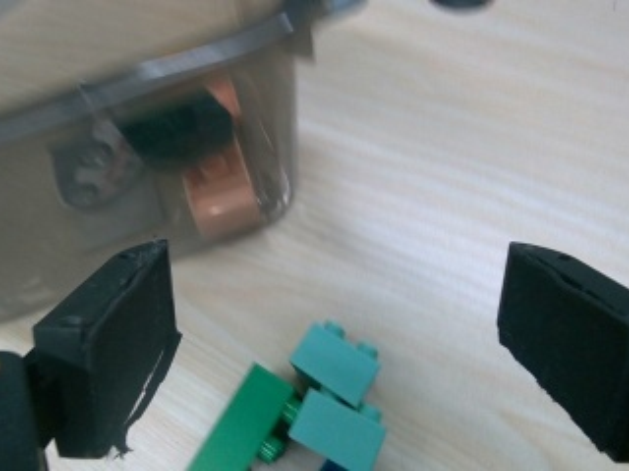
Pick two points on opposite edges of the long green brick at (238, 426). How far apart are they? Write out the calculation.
Real size ~ 1.8 cm
Edge pixels: (222, 416), (262, 441)
Size in the image = sqrt((262 - 222)**2 + (441 - 416)**2) = 47 px
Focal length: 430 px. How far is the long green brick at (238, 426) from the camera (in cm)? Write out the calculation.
Depth = focal length * real size / size in the image = 430 * 1.8 / 47 = 16.5 cm
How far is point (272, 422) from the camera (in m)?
0.160
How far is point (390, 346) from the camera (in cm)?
19.8
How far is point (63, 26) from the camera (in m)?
0.324
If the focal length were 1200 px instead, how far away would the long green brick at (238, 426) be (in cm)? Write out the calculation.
Depth = focal length * real size / size in the image = 1200 * 1.8 / 47 = 46.0 cm
